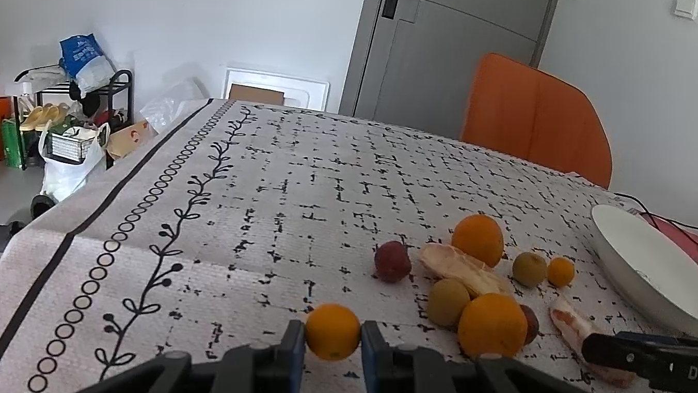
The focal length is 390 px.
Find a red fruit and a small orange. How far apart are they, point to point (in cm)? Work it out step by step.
Red fruit: pixel (394, 265), depth: about 23.3 cm
Small orange: pixel (331, 328), depth: about 14.5 cm
Gap across the image: about 4.2 cm
Depth gap = 23.3 - 14.5 = 8.8 cm
Straight-line distance = sqrt(gap across the image^2 + depth gap^2) = sqrt(4.2^2 + 8.8^2) = 9.8 cm
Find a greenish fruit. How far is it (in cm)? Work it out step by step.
Location: (448, 298)
Edge pixels: (434, 323), (458, 281)
Size in pixels = sqrt((458 - 434)^2 + (323 - 281)^2) = 48 px
True size: about 2.8 cm
Distance from the camera = focal length * true size / size in pixels = 390 * 2.8 / 48 = 22.8 cm
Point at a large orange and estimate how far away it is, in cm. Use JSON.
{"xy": [492, 323], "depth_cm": 18.3}
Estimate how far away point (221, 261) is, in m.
0.218
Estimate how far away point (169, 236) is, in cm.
22.5
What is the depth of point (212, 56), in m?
1.540
